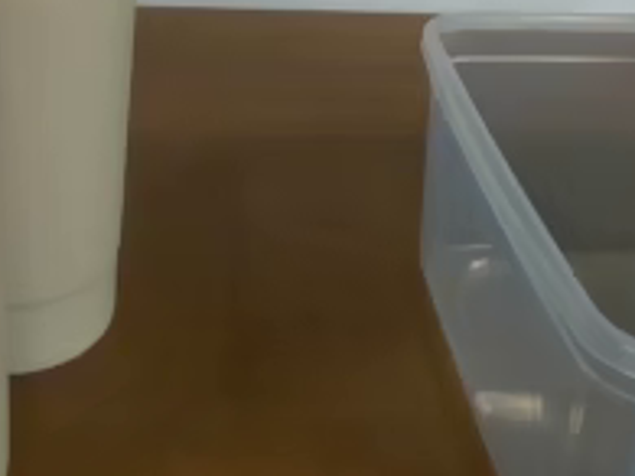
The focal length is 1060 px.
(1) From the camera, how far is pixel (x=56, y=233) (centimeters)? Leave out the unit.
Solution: 32.4
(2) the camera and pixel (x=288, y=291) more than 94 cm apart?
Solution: nope
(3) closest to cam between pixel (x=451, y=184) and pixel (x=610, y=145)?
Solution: pixel (x=451, y=184)
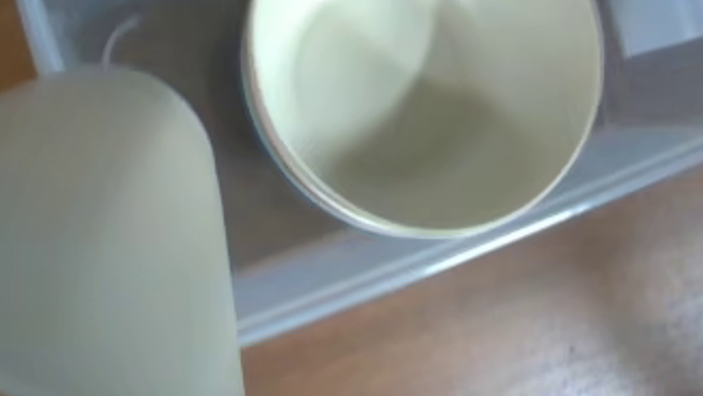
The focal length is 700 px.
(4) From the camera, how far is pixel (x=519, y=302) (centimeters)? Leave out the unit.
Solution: 44.2
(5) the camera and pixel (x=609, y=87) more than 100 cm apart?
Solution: nope
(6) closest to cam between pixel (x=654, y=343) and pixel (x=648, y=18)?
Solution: pixel (x=648, y=18)
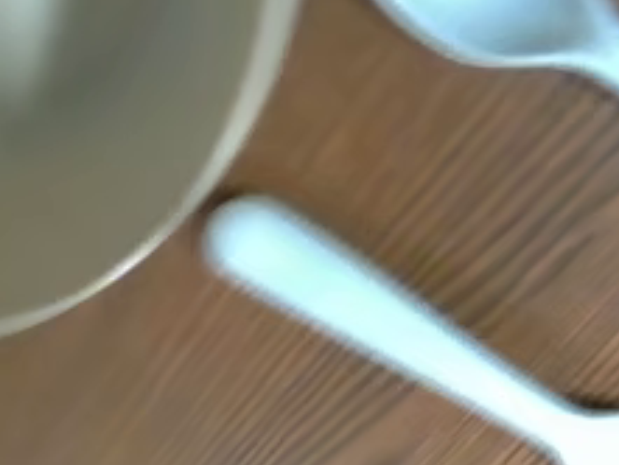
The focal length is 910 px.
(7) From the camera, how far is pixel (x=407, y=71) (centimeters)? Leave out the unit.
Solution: 21.8
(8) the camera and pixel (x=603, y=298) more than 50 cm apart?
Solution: nope
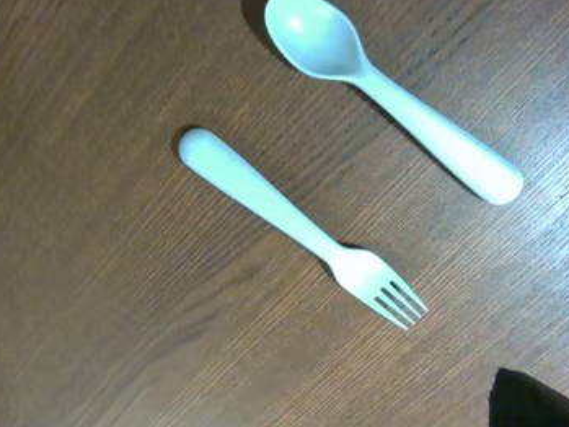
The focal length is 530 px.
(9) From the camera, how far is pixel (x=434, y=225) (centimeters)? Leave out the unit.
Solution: 30.3
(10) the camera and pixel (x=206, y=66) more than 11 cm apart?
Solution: yep
